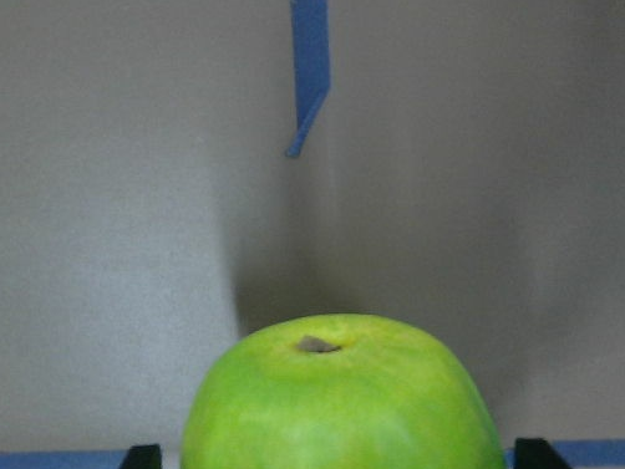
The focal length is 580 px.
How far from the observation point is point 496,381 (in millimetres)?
180

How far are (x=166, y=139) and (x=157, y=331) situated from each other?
6.0 cm

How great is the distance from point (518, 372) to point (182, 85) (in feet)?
0.435

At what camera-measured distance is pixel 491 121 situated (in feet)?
0.533

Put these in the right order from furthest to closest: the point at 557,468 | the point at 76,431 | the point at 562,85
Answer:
1. the point at 76,431
2. the point at 562,85
3. the point at 557,468

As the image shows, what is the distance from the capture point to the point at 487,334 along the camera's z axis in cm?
17.6

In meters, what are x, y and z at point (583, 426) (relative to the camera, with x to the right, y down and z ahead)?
(0.085, 0.060, 0.182)

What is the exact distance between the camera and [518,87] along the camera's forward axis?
16.0cm

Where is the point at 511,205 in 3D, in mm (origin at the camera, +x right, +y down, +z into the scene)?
(57, -8, 167)

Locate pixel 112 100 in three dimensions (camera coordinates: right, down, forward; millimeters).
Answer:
(-58, -39, 165)

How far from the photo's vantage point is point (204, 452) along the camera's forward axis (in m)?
0.139

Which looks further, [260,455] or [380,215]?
[380,215]

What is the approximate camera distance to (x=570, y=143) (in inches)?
6.42

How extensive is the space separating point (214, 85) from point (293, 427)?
0.313ft

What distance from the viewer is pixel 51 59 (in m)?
0.163

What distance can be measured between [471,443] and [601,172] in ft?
0.277

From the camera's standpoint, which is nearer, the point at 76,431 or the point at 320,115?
the point at 320,115

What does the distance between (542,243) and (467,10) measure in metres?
0.069

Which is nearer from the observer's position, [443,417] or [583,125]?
[443,417]

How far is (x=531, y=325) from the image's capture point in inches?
6.90

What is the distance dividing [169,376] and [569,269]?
0.127 metres

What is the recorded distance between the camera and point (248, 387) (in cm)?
14.3

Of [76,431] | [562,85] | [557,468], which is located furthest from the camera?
[76,431]
